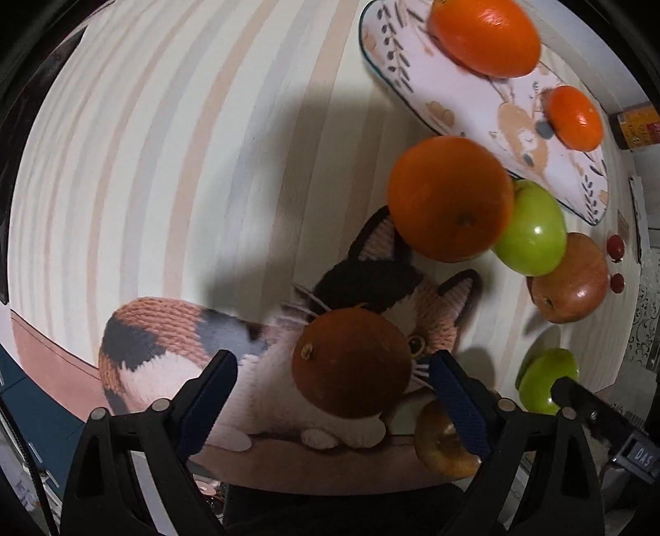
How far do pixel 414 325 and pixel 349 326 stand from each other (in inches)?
2.35

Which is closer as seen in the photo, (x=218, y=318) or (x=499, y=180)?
(x=499, y=180)

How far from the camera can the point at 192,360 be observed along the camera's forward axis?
0.133 meters

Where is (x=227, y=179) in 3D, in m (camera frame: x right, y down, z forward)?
(-0.057, -0.055, 0.123)

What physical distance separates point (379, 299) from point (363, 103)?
0.117m

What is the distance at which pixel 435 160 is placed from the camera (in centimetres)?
8.6

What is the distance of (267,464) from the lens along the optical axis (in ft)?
0.486

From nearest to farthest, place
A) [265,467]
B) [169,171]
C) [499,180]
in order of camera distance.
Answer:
[499,180] → [169,171] → [265,467]

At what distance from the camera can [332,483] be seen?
156mm

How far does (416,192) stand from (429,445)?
134 millimetres

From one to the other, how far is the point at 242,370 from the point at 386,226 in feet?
0.386

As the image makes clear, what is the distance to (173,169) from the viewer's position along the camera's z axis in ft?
0.386

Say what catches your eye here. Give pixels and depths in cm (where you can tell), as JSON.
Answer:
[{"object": "bottle", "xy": [635, 128]}, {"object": "dark orange fruit", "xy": [353, 363], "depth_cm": 9.5}, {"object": "floral plate", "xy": [417, 74], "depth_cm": 11.5}]

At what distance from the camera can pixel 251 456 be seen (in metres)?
0.146

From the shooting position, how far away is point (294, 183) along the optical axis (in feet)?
0.416

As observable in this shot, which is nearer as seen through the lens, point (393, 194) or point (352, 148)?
point (393, 194)

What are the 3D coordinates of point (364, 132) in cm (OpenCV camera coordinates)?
(1.9, -8.4, 12.6)

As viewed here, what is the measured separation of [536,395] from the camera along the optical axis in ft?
0.427
